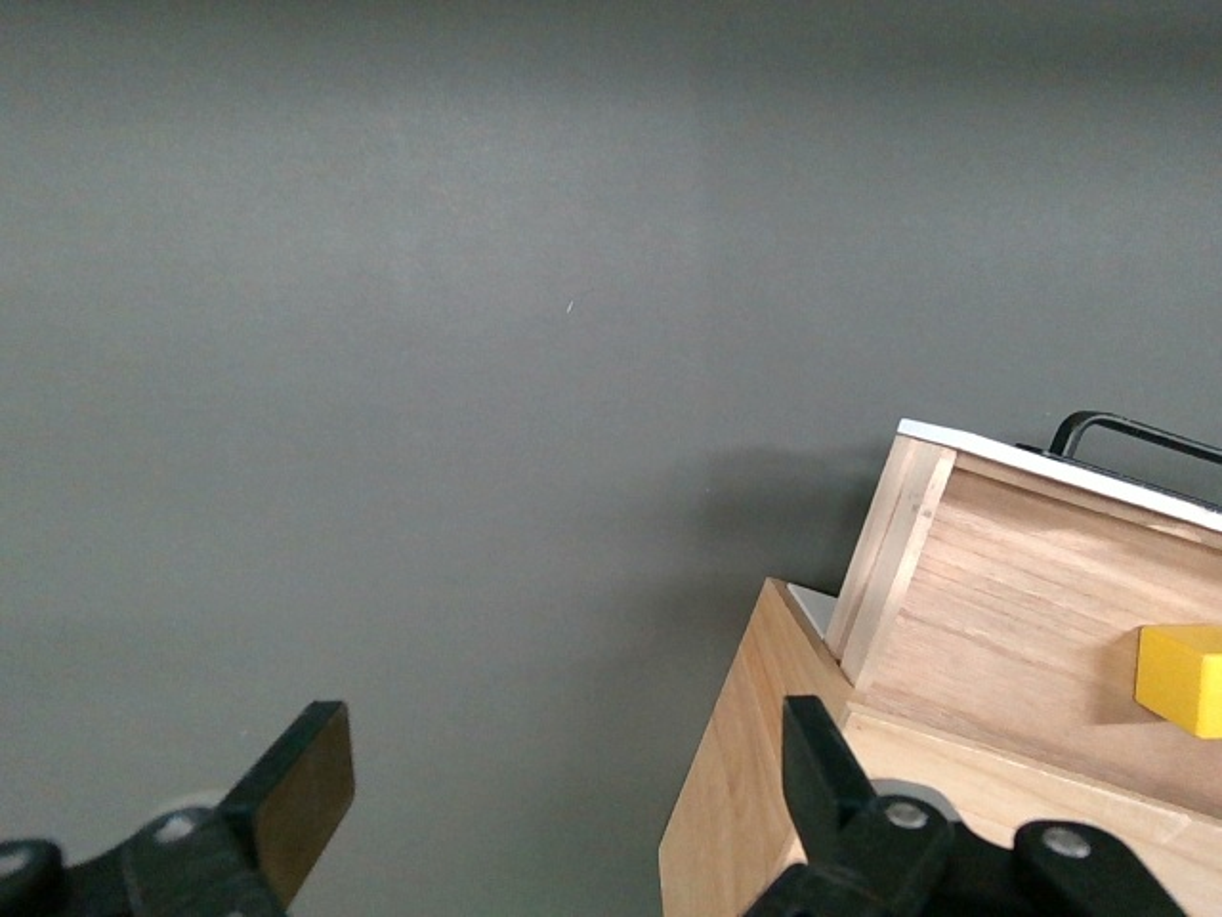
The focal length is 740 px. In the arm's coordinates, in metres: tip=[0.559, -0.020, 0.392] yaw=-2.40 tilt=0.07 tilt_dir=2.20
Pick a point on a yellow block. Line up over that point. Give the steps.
Yellow block: at (1177, 654)
Going straight down, the gripper lands at: (607, 466)
Offset right in the image ≈ 0.328 m
Offset up in the image ≈ -0.092 m
Image right, in the arm's axes = (cos(yaw), sin(yaw)) = (cos(-2.40), sin(-2.40)) = (-0.737, -0.675)
Image up, in the arm's axes = (-sin(yaw), cos(yaw)) = (0.675, -0.737)
Move = offset right * image right + offset up * image up = 0.328 * (-0.737, -0.675) + (-0.092) * (0.675, -0.737) = (-0.304, -0.154) m
Goal = tip + move = (0.559, -0.020) + (-0.304, -0.154) = (0.255, -0.174) m
Distance to move = sqrt((-0.304)^2 + (-0.154)^2) = 0.341 m
Lined up before moving (within 0.02 m)? 0.341 >= 0.02, so no
